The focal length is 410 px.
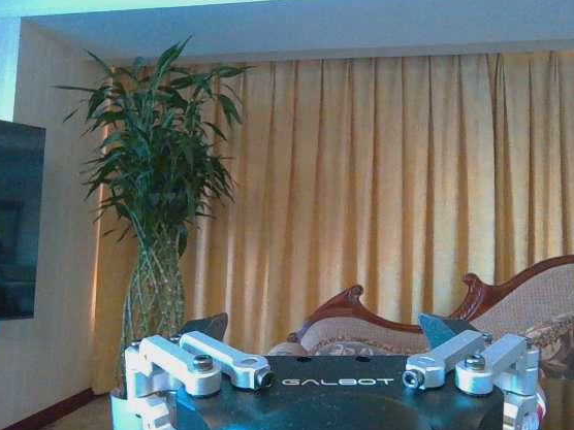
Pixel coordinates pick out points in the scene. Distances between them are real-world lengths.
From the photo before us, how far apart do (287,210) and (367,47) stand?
1.13m

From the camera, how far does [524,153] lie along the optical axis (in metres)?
2.48

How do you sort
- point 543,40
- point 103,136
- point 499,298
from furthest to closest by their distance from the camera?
point 103,136 > point 543,40 > point 499,298

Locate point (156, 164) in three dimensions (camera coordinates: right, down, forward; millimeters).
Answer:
(-642, -249, 2034)

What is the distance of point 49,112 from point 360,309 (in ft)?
6.95

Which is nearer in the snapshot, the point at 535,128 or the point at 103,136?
the point at 535,128

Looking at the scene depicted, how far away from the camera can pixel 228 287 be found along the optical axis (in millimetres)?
2712

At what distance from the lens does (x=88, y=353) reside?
109.83 inches

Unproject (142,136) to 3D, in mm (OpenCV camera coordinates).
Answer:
(-699, -382, 2014)

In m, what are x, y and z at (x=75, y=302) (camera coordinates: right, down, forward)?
(-1.379, 0.575, 2.685)

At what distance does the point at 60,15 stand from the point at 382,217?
84.52 inches

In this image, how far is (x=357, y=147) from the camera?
2.66 m

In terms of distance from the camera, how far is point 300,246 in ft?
8.77

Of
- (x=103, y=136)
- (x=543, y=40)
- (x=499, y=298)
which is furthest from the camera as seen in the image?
(x=103, y=136)

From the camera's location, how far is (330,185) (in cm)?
267.5

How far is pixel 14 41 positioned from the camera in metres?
2.26

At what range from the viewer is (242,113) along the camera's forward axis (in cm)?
282.6

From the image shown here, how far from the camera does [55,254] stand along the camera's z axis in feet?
8.27

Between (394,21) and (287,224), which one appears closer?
(394,21)

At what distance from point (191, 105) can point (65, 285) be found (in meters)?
1.41

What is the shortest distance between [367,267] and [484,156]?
100.9 centimetres

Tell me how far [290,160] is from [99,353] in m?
1.87

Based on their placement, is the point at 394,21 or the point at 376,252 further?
the point at 376,252
